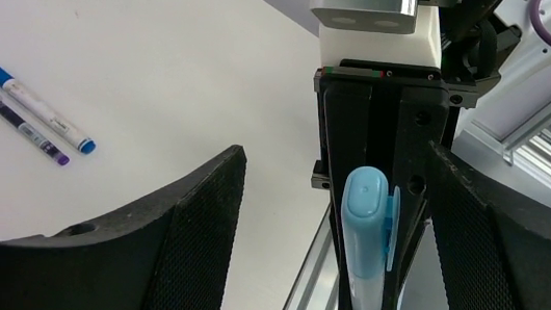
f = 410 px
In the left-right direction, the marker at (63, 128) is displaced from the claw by 281 mm to the left.
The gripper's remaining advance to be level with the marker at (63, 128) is 166 mm.
